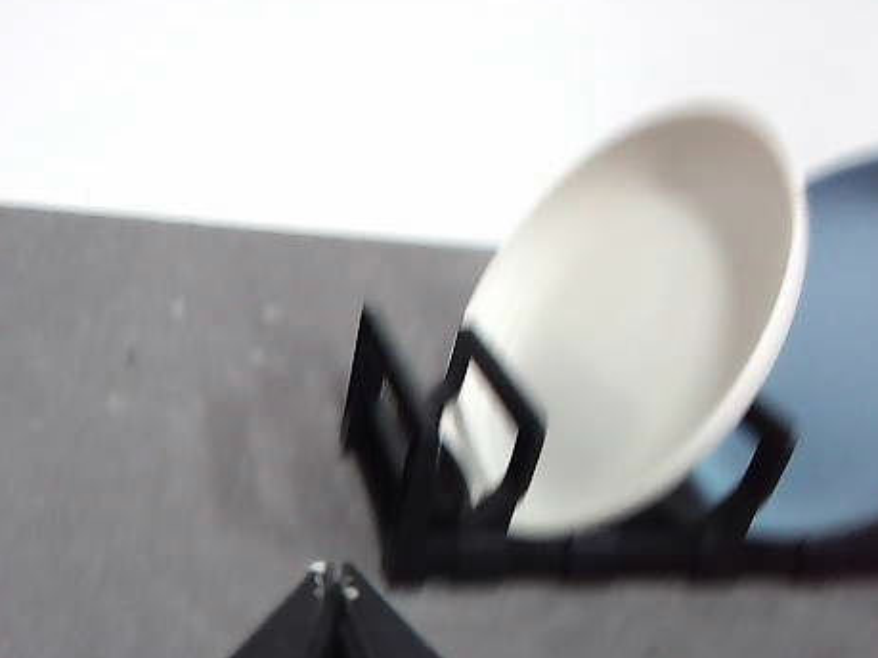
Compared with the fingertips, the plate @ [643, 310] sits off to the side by 145 millimeters right.
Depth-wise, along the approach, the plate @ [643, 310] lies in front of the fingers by 285 millimeters.
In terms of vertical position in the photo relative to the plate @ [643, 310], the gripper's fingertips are further down.
